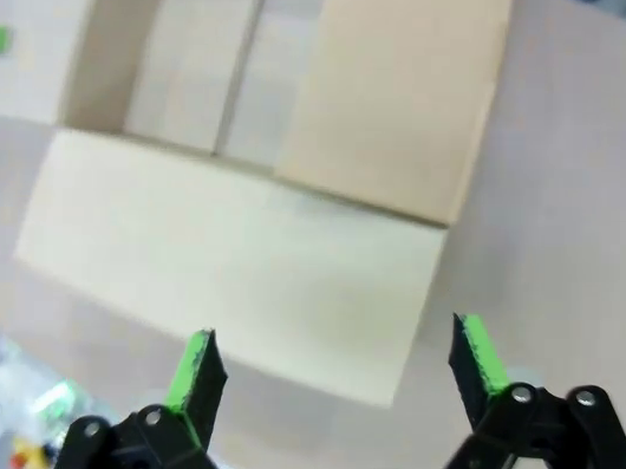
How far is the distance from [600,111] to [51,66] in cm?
51.7

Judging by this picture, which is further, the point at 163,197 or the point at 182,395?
the point at 163,197

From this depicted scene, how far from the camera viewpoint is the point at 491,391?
10.7 centimetres

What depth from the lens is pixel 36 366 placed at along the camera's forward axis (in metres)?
0.63

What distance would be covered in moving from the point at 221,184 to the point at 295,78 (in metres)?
0.15

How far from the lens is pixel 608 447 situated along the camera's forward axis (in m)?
0.07

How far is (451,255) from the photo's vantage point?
15.15 inches

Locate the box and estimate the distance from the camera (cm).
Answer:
(236, 249), 29.9 cm

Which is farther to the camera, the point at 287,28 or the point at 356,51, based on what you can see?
the point at 287,28

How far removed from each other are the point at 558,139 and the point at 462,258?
0.475 ft

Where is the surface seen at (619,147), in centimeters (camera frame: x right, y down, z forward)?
(29.3, -8.4, 33.4)

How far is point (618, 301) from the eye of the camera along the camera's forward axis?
351mm

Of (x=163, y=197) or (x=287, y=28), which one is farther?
(x=287, y=28)

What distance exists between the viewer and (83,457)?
8.7 cm

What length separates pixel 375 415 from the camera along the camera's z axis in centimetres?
42.0

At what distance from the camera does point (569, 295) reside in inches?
14.30

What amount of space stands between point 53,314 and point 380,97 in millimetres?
499

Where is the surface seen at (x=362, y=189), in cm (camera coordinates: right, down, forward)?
(3.1, -2.9, 27.3)
